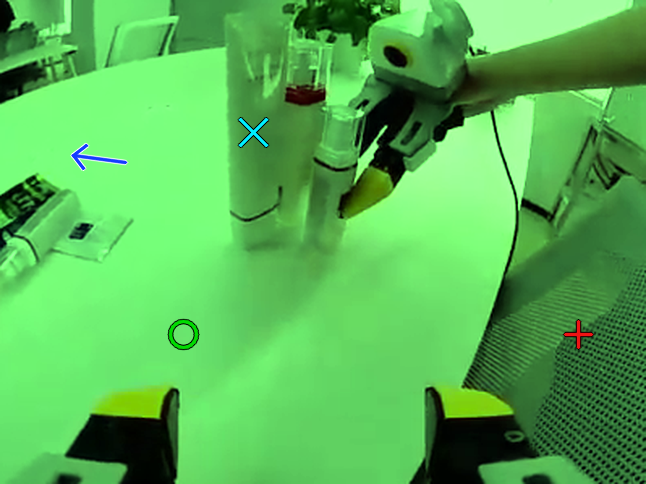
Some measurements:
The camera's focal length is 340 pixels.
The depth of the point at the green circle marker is 8.4 in.
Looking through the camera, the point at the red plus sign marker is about 7.7 in away.
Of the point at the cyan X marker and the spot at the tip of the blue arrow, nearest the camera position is the point at the cyan X marker.
